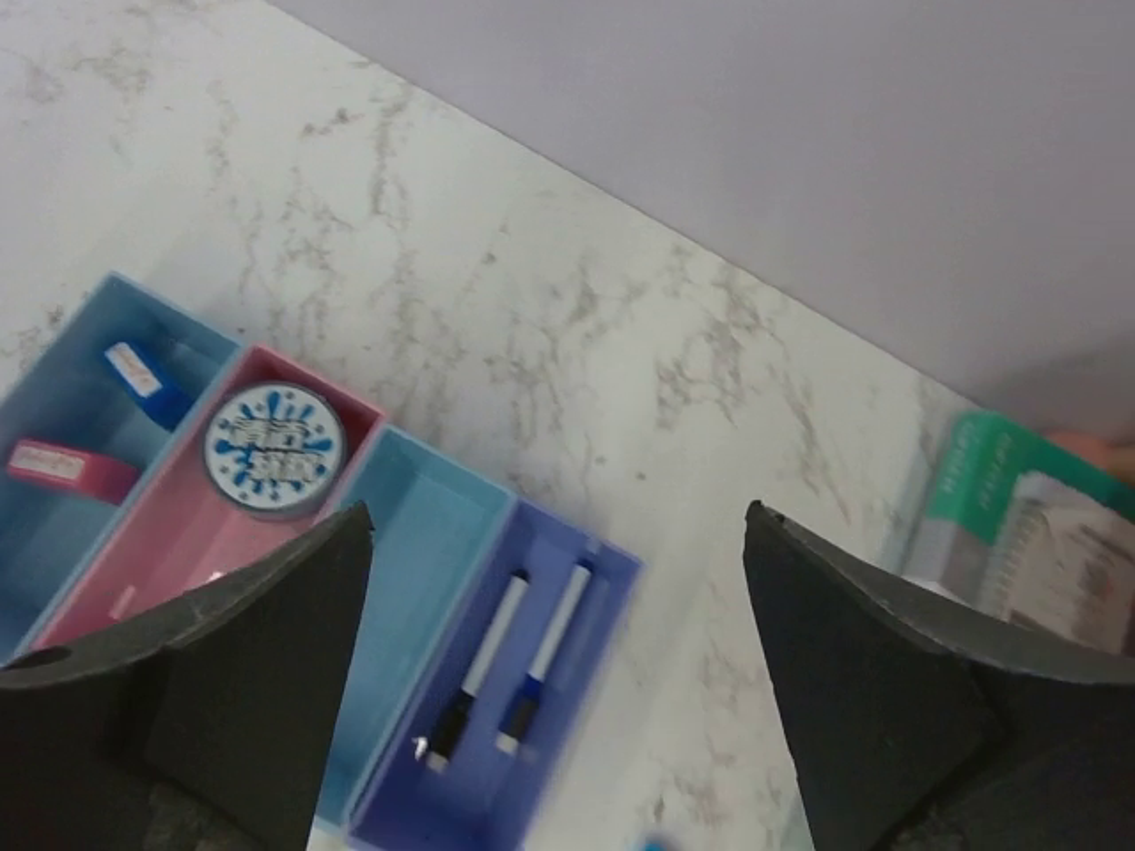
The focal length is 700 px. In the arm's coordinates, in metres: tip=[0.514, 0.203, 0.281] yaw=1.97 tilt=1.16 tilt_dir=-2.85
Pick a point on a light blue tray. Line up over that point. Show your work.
Light blue tray: pixel (438, 515)
Spot straight below the gripper: (463, 582)
Offset right in the picture ≈ -0.009 m
Offset up in the picture ≈ 0.042 m
Picture right, in the arm's axes = (cos(yaw), sin(yaw)) = (cos(1.97), sin(1.97)) = (-0.389, 0.921)
Picture up, in the arm's axes = (-sin(yaw), cos(yaw)) = (-0.921, -0.389)
Move = offset right · picture right + offset up · picture up = -0.009 · (-0.389, 0.921) + 0.042 · (-0.921, -0.389) = (-0.035, -0.025) m
Target = tip + move = (0.514, 0.203) + (-0.035, -0.025) = (0.479, 0.178) m
Distance to move = √((-0.035)² + (-0.025)²) = 0.043 m
Lined up before the move (within 0.02 m)? 0.043 ≥ 0.02, so no
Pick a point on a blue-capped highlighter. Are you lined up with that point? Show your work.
Blue-capped highlighter: pixel (151, 389)
Spot straight below the gripper: (463, 582)
Offset right in the picture ≈ -0.152 m
Offset up in the picture ≈ 0.091 m
Picture right, in the arm's axes = (cos(yaw), sin(yaw)) = (cos(1.97), sin(1.97)) = (-0.389, 0.921)
Picture up, in the arm's axes = (-sin(yaw), cos(yaw)) = (-0.921, -0.389)
Move = offset right · picture right + offset up · picture up = -0.152 · (-0.389, 0.921) + 0.091 · (-0.921, -0.389) = (-0.025, -0.175) m
Target = tip + move = (0.514, 0.203) + (-0.025, -0.175) = (0.489, 0.028) m
Distance to move = √((-0.025)² + (-0.175)²) = 0.177 m
Lined up (within 0.02 m)? 0.177 ≥ 0.02, so no
